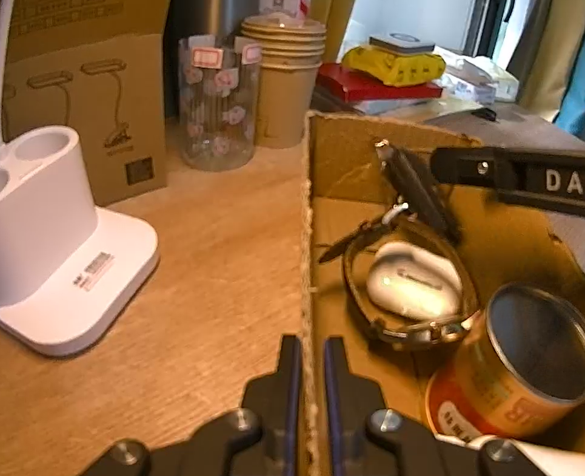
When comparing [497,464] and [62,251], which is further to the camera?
[62,251]

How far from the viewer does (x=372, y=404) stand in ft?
0.270

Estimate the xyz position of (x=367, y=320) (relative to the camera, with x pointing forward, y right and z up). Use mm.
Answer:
(175, 36, -40)

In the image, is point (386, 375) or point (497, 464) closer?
point (497, 464)

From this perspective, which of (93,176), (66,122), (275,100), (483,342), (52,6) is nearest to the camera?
(483,342)

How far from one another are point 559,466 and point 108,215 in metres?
0.266

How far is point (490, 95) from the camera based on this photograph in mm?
554

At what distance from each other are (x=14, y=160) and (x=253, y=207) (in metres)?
0.164

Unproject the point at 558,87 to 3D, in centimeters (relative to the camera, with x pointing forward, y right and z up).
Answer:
(88.1, 82.9, 48.9)

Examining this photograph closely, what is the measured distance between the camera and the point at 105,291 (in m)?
0.173

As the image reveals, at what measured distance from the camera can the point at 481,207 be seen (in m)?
0.211

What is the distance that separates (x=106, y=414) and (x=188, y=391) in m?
0.040

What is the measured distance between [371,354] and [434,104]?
43.0cm

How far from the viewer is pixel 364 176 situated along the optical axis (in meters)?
0.258

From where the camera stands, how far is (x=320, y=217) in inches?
9.85

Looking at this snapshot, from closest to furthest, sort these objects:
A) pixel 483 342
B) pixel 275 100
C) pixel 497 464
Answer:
pixel 497 464, pixel 483 342, pixel 275 100

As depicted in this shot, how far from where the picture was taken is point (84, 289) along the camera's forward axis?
0.172 meters

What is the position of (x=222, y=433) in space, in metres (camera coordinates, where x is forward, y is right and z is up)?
(0.071, -0.016, -0.042)

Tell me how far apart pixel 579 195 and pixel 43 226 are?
0.746 ft

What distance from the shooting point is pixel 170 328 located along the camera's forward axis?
0.176m

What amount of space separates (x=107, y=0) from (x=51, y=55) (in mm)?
46

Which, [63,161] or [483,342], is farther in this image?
[63,161]

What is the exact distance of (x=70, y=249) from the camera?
0.615 ft
